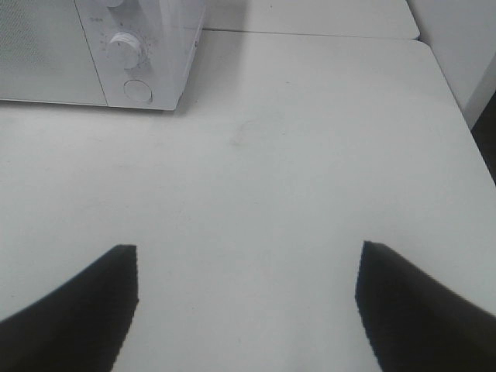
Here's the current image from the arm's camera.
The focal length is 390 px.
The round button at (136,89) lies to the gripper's left.
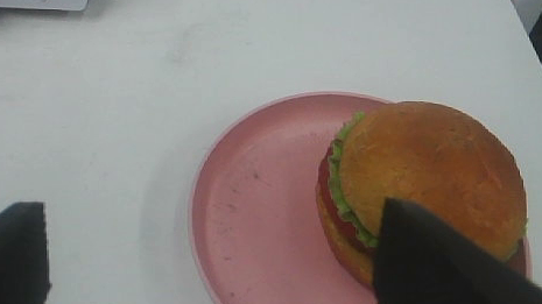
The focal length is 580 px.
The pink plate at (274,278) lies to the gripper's right.
